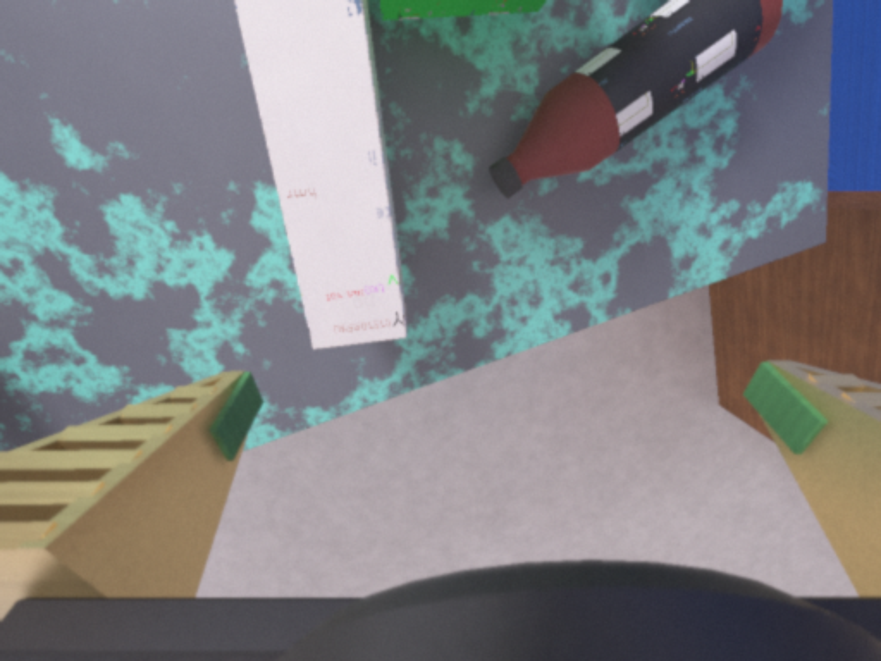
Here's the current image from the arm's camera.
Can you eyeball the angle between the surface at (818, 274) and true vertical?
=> 0 degrees
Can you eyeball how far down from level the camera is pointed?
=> 69 degrees
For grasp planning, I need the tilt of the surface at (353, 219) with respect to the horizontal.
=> 0 degrees
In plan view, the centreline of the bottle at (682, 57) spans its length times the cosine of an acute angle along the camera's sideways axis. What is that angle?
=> 35 degrees
